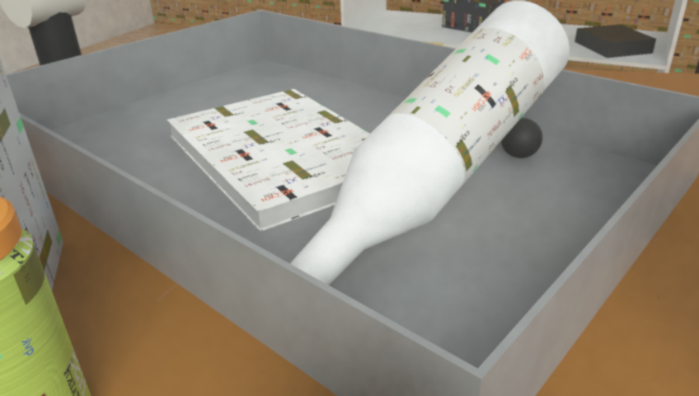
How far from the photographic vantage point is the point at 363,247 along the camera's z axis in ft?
1.296

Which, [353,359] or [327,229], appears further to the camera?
[327,229]

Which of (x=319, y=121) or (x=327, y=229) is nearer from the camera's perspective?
(x=327, y=229)

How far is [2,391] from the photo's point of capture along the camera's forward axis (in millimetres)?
264

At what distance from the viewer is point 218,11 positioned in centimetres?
387.4

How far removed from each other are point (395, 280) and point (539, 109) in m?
0.298

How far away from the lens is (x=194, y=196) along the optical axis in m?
0.526

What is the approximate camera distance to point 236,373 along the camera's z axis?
0.348m

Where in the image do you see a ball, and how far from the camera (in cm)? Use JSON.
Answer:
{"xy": [523, 139], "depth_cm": 54.8}

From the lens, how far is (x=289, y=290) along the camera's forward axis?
320 mm

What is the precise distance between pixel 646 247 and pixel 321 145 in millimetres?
296

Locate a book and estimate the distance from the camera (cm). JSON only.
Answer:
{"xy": [271, 153], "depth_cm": 55.2}

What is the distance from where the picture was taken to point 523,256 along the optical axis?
0.435m

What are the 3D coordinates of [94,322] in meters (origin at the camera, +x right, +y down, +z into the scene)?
(-0.172, 0.084, 0.390)

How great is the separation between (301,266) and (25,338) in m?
0.162

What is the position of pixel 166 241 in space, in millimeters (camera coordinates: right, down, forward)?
(-128, 30, 406)

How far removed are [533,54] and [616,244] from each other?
0.162 m

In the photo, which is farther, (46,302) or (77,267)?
(77,267)

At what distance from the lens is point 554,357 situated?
1.093ft
